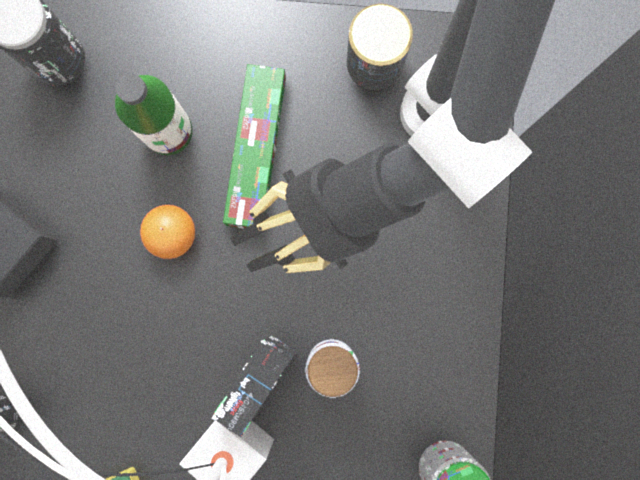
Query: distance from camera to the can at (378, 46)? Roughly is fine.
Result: 0.89 m
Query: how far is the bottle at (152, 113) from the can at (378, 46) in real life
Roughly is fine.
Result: 0.27 m
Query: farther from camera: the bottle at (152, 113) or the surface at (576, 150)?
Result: The surface at (576, 150)
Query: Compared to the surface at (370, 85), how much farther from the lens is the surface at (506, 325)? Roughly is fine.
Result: 0.69 m
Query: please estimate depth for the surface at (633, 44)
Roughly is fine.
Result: 1.06 m
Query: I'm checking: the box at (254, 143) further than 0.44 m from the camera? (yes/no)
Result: Yes
